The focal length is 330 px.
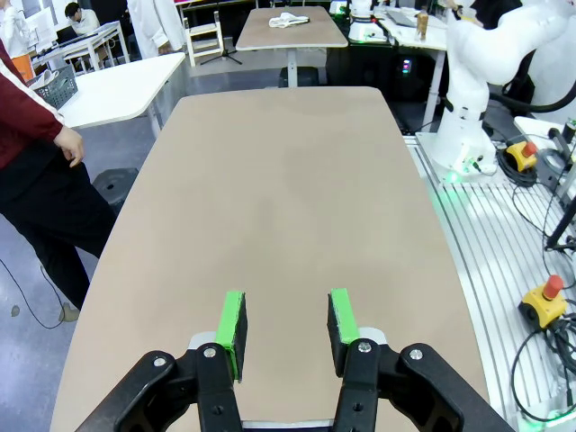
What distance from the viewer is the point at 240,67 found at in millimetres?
3207

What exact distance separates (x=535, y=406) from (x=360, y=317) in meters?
0.407

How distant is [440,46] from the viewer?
157.2cm

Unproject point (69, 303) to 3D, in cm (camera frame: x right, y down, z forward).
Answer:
(-114.8, 43.4, 142.4)

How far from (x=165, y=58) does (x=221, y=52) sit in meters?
2.598

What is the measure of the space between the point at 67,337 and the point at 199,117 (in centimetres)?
130.3

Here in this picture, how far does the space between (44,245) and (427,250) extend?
3.646 feet

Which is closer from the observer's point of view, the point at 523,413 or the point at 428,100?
the point at 523,413

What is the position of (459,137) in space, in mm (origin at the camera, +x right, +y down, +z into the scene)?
(452, -221, 759)

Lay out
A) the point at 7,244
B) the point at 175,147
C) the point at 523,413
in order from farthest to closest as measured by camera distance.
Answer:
the point at 7,244, the point at 175,147, the point at 523,413

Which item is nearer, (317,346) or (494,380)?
(317,346)

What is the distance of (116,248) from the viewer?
1.740 ft

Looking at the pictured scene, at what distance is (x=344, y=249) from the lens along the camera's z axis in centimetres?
50.6

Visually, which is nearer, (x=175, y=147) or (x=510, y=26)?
(x=510, y=26)

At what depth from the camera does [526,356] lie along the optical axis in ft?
1.553

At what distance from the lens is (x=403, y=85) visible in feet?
8.289

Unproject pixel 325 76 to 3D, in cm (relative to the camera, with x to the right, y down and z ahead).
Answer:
(31.8, -120.5, 253.7)

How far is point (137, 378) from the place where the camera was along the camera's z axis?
0.282 ft

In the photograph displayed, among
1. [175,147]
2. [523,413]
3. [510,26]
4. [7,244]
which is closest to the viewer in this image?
[523,413]

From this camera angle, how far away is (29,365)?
1.168 m

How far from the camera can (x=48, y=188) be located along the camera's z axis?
0.713 meters

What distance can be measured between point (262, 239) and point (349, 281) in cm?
15.6

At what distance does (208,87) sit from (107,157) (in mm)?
1194
